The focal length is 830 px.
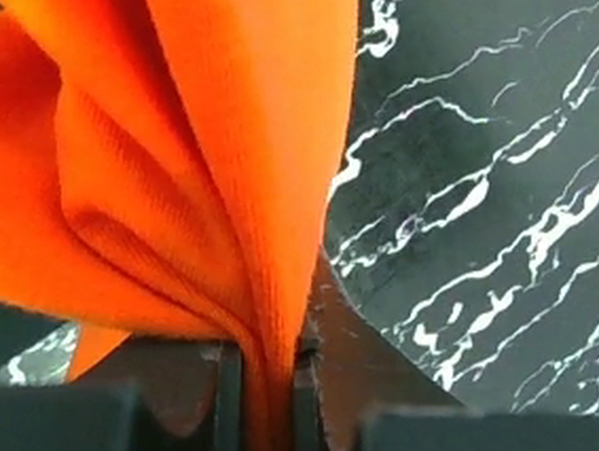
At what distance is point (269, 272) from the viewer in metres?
0.101

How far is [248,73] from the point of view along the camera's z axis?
10.1 cm

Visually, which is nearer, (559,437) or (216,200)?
(559,437)

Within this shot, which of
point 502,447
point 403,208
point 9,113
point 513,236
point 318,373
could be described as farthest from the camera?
point 513,236

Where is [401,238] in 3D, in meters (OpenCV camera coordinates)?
(0.049, 0.006, 0.407)

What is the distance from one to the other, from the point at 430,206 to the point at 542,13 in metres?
0.105

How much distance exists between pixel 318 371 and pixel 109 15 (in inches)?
1.98

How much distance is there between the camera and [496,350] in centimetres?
46.2

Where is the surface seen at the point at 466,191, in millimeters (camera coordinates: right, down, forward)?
(82, -17, 409)

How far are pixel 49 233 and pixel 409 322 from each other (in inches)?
13.42

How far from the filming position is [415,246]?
0.412 m

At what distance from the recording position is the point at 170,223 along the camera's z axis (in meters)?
0.102

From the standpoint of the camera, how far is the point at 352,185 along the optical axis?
38.3 centimetres

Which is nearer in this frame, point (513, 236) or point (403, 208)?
point (403, 208)

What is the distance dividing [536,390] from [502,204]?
0.423ft

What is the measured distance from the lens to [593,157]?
430 mm

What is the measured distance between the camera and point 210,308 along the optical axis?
10.3cm

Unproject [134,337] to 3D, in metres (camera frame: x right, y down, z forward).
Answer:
(-0.020, 0.013, 0.099)

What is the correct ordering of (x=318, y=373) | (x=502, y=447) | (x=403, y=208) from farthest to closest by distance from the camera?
1. (x=403, y=208)
2. (x=318, y=373)
3. (x=502, y=447)

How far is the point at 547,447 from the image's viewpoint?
0.115 ft

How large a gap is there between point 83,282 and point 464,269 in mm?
346
